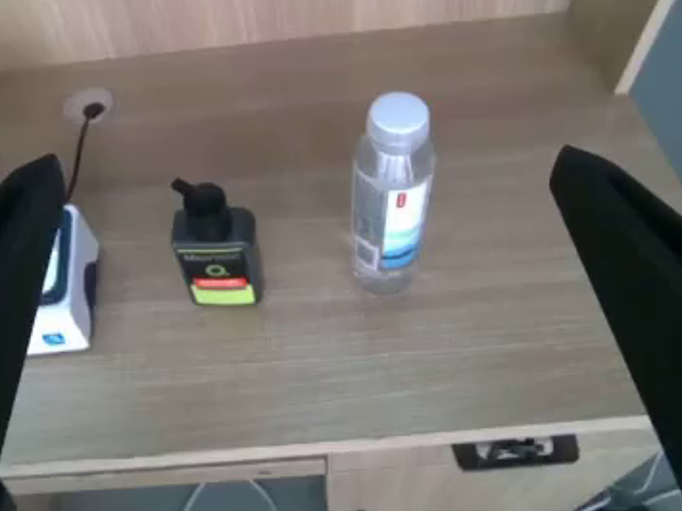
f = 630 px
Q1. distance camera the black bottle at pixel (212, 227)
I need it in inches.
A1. Its depth is about 18.2 inches.

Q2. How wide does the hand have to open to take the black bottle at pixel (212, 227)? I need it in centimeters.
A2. Best guess: 6.4 centimeters.

